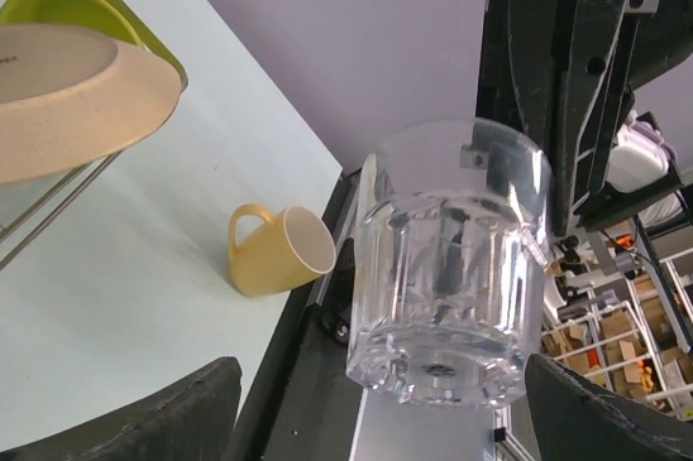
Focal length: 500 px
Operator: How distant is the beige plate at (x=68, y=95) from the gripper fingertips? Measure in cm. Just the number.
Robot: 25.4
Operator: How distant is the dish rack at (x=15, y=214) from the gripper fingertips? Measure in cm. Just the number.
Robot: 37.8
